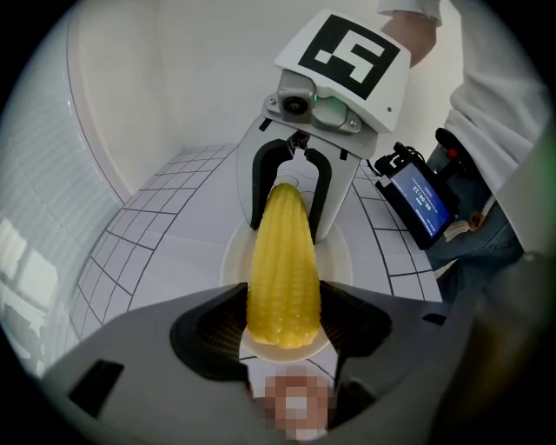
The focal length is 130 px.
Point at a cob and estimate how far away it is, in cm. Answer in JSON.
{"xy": [283, 269], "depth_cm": 8.2}
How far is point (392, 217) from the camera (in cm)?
17.0
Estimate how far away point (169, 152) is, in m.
0.334
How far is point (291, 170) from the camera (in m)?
0.245
